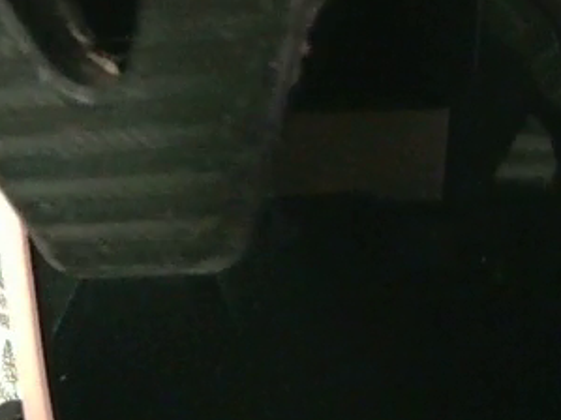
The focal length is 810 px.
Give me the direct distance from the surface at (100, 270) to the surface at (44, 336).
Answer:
Around 3 centimetres, point to point.
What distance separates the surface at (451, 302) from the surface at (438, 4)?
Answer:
roughly 3 centimetres
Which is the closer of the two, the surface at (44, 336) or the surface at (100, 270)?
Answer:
The surface at (100, 270), it seems.
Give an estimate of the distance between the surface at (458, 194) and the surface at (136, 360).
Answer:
Somewhere around 4 centimetres.
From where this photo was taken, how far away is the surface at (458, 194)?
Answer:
Close to 9 centimetres.
